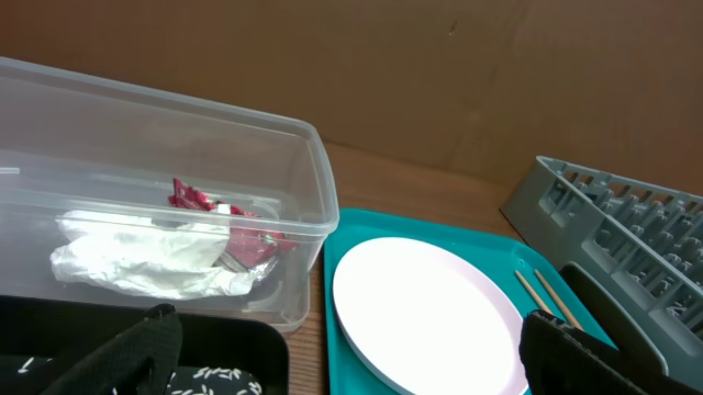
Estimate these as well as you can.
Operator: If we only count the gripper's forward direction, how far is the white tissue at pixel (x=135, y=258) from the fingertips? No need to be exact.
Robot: 13 cm
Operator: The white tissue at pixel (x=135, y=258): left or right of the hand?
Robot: left
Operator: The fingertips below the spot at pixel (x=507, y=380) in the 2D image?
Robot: no
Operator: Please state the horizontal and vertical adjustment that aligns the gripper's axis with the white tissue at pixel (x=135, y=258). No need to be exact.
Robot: 15 cm to the left, then 7 cm down
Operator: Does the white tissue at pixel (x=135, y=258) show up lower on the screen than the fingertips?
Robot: no
